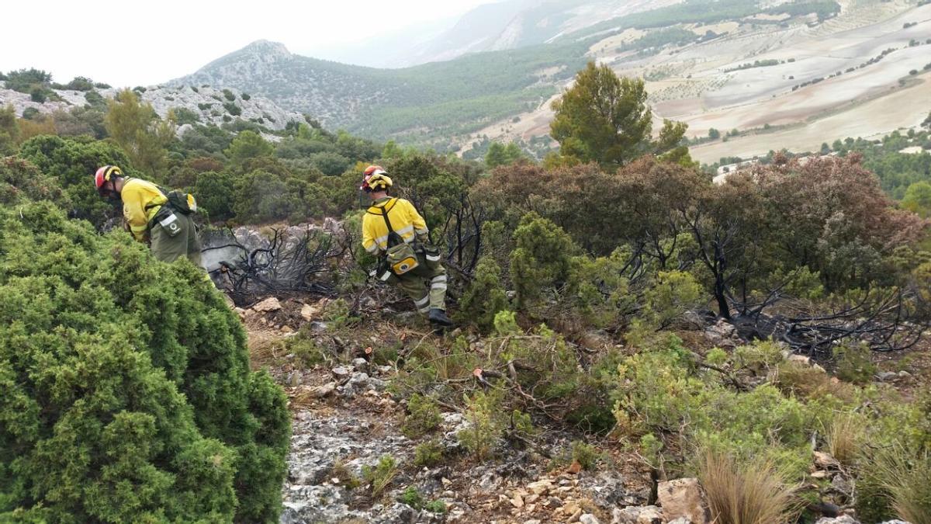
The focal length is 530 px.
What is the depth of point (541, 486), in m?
3.002
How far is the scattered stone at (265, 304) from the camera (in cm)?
628.5
